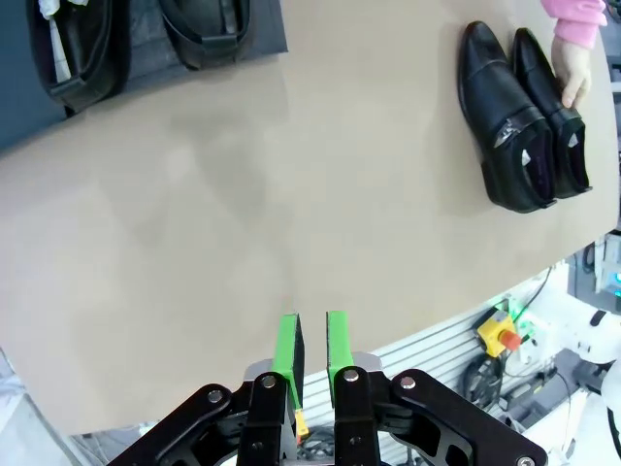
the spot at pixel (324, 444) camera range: 0.649 meters
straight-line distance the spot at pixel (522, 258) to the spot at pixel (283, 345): 0.547 meters
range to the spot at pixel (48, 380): 0.358 meters
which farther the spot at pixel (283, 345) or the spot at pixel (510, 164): the spot at pixel (510, 164)
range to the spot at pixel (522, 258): 0.530 meters
